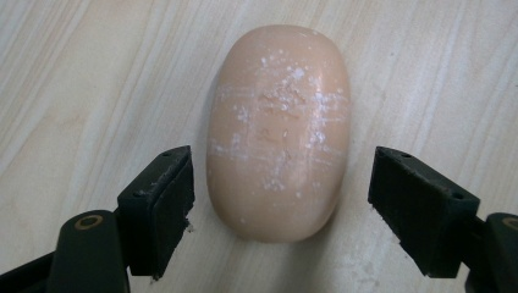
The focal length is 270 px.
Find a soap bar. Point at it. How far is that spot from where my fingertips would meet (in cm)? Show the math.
Where the fingertips would meet: at (281, 164), depth ≈ 11.4 cm
Soap bar: at (279, 121), depth ≈ 10.2 cm
Forward = object depth − fingertip depth = 10.2 − 11.4 = -1.2 cm
Right of the fingertips ≈ -0.2 cm
Down from the fingertips ≈ -1.7 cm
Total distance = √(forward² + right² + down²) = √((-1.2)² + (-0.2)² + (-1.7)²) = 2.1 cm
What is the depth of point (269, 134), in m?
0.102
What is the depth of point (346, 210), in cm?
12.4
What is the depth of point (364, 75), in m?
0.129
